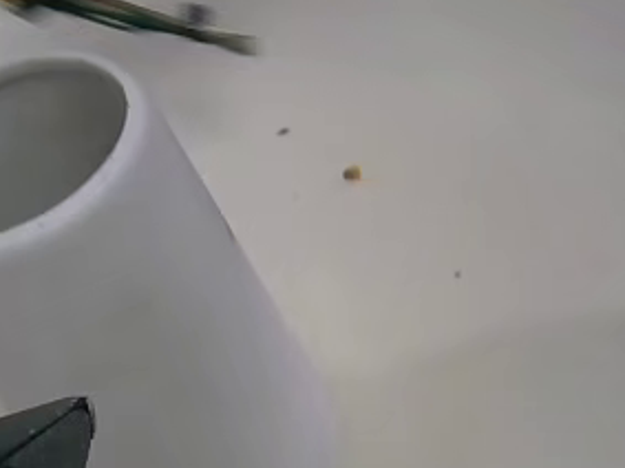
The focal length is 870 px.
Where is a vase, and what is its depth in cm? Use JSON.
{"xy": [107, 301], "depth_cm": 17.2}
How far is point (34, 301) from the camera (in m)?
0.165
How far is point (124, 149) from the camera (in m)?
0.160
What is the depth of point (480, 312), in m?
0.289
